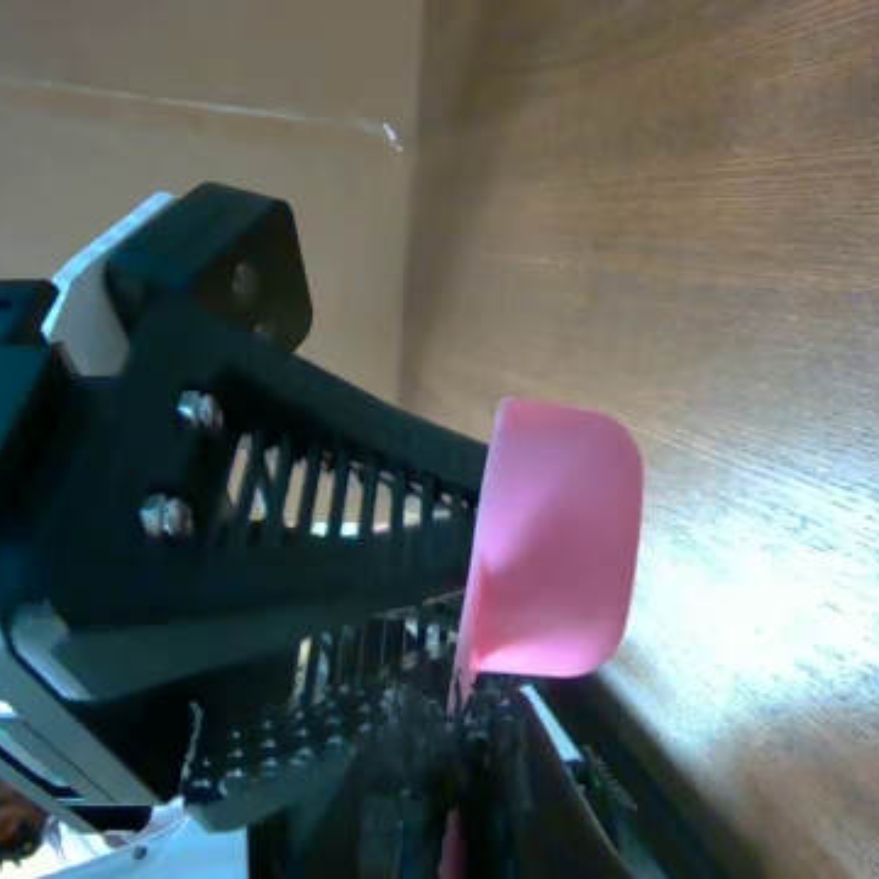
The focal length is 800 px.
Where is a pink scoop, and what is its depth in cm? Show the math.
Location: (555, 560)
Opposite edges: (475, 541), (632, 564)
Apparent size = √((632 - 475)² + (564 - 541)²) = 159 px
Physical size ≈ 2.1 cm
Depth = focal length · physical size / apparent size = 800 · 2.1 / 159 = 10.6 cm
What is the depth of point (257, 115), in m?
0.740
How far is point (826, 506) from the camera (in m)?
0.258
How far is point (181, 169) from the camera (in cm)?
73.4
